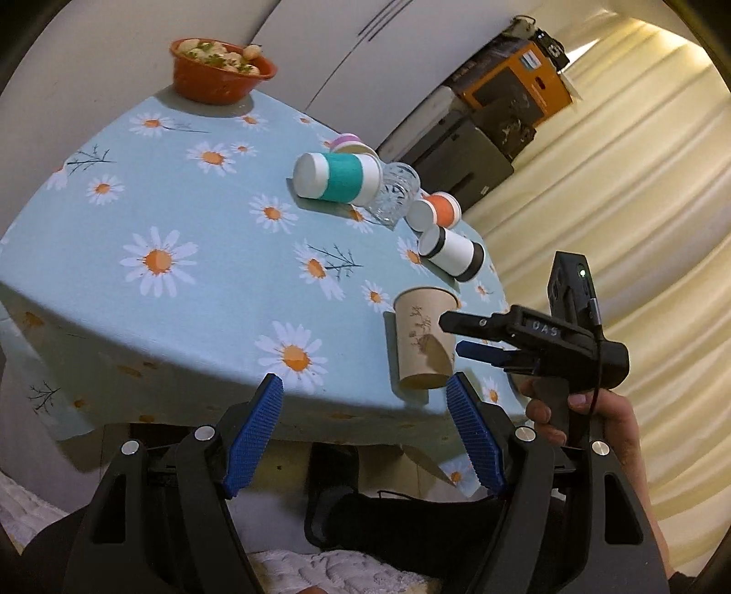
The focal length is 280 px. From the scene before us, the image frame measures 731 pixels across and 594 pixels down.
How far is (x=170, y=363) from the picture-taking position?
150 mm

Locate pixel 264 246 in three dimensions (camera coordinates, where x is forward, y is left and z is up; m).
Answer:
(0.244, 0.094, 0.054)

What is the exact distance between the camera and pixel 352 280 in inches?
11.86

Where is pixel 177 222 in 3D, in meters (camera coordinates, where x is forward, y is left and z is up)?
(0.193, 0.161, 0.071)

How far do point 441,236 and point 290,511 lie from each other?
0.603 meters

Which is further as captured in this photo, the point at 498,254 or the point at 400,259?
the point at 498,254

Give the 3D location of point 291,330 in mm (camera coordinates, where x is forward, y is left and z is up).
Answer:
(222, 61, -20)

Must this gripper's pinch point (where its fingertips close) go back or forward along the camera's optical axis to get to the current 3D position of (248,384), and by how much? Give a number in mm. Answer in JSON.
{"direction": "forward", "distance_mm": 50}

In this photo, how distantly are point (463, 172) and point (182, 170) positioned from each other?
125.9cm

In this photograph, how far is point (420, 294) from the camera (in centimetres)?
27.0

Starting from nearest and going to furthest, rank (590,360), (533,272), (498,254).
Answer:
(590,360) → (533,272) → (498,254)

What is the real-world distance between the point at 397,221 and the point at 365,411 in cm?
30.4

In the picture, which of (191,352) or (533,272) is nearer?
(191,352)

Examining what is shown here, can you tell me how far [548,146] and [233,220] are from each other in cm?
146.0

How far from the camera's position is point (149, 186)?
0.602ft

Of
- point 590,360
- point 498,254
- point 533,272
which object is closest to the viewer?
point 590,360

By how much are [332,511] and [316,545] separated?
12.3cm

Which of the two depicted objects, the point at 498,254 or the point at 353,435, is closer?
the point at 353,435

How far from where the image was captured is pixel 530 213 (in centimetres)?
107.1

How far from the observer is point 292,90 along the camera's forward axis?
46.73 inches

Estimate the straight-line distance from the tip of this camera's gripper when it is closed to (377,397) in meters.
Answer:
0.123

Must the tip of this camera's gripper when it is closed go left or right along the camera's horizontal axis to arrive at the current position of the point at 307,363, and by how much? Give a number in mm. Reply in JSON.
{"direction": "left", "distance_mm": 47}

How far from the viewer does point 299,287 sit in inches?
9.80

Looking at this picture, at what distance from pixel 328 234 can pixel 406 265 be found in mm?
126

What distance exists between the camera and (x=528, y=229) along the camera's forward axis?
107.9 centimetres

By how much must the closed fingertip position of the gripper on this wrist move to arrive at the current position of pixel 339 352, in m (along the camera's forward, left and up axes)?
(0.111, 0.023, -0.006)

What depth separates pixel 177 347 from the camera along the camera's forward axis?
0.155 m
